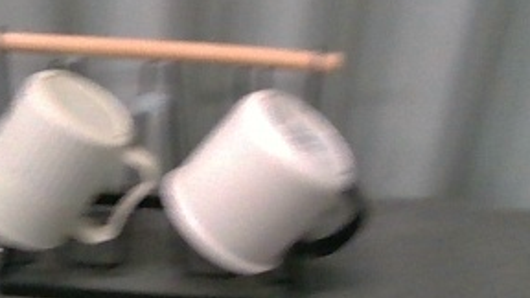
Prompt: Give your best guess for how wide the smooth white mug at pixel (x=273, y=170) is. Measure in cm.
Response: About 12 centimeters.

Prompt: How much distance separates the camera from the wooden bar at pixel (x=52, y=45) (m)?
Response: About 0.51 meters.

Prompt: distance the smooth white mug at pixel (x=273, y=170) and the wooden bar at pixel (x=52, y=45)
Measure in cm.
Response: About 18 centimeters.

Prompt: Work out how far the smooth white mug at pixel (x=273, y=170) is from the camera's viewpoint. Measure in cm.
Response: About 44 centimeters.

